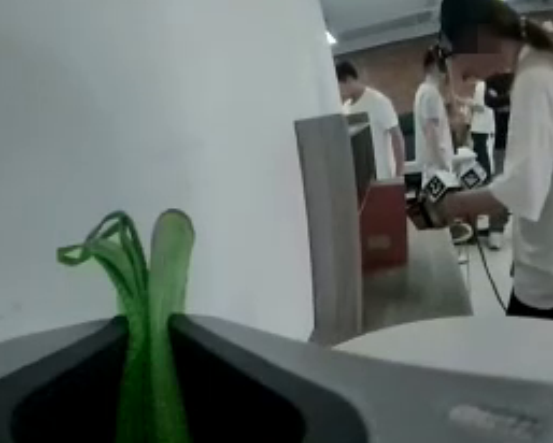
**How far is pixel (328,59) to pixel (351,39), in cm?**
It's about 422.8 centimeters.

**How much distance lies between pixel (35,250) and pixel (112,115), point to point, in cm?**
Somewhere around 15.6 centimeters.

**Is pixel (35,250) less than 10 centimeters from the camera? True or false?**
False

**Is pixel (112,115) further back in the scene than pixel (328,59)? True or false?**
False

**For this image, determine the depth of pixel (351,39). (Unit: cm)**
Approximately 505.4 centimeters.

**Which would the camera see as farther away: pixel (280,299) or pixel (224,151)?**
It's pixel (280,299).

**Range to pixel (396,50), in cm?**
Around 511.0 centimeters.

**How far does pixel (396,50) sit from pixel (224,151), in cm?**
Close to 571.2 centimeters.

